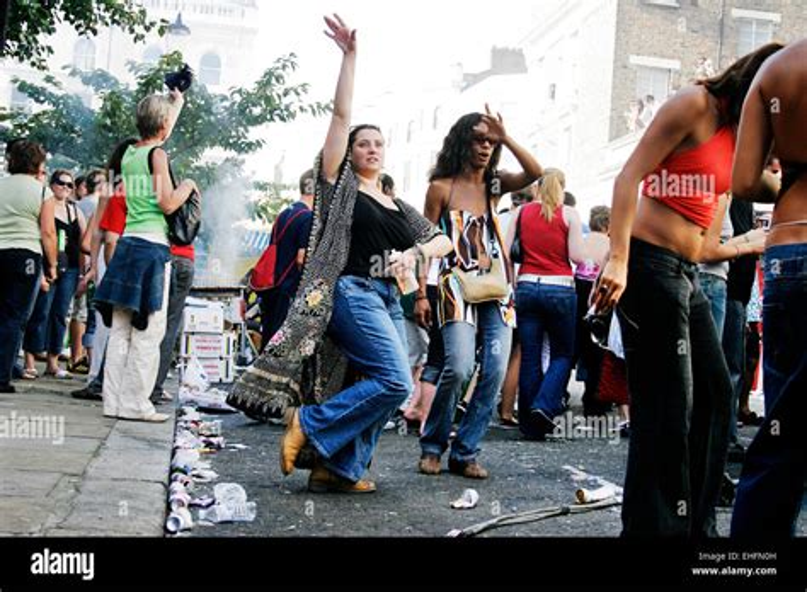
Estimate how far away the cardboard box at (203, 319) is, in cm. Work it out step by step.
Endpoints: (183, 317), (224, 317)
Real size: about 35.7 cm
Size in pixels = 224 - 183 = 41 px
Focal length: about 1250 px
Depth = focal length * real size / size in pixels = 1250 * 35.7 / 41 = 1088.4 cm
